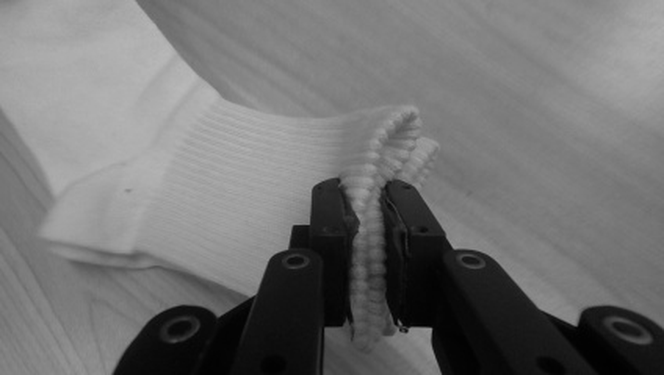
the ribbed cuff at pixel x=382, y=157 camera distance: 12 centimeters.
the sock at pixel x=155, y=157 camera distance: 15 centimeters.
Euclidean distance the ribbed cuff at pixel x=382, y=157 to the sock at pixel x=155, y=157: 10 centimeters.
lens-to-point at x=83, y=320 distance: 13 centimeters.
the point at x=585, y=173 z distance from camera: 14 centimeters.
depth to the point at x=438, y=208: 14 centimeters.
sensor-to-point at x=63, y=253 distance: 14 centimeters.
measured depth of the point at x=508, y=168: 15 centimeters.
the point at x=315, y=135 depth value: 15 centimeters.
